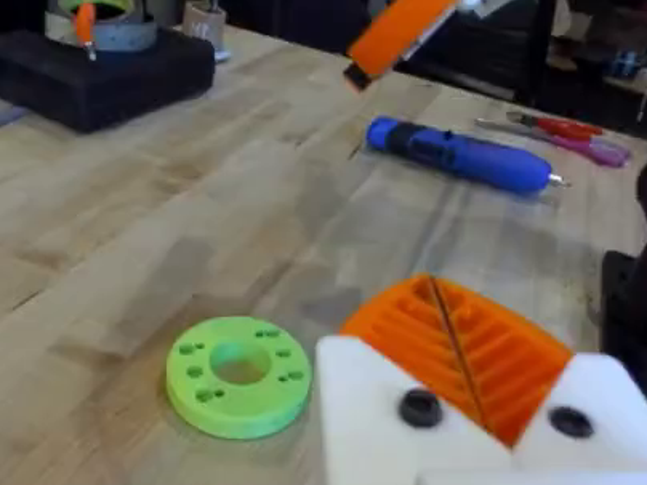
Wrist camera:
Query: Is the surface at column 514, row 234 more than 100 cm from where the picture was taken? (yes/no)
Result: No.
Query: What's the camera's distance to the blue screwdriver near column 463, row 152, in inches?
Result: 25.8 in.
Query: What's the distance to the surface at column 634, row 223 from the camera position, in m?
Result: 0.648 m.
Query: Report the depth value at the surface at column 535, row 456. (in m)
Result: 0.101 m.
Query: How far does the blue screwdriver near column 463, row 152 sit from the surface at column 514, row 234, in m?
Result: 0.120 m.
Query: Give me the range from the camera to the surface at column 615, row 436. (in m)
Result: 0.107 m.
